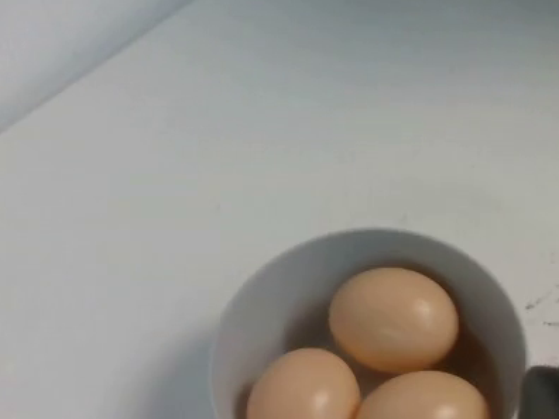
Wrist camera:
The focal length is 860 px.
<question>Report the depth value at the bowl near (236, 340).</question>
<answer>About 36.1 cm</answer>
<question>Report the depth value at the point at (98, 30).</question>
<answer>About 55.7 cm</answer>
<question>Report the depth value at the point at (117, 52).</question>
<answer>About 57.7 cm</answer>
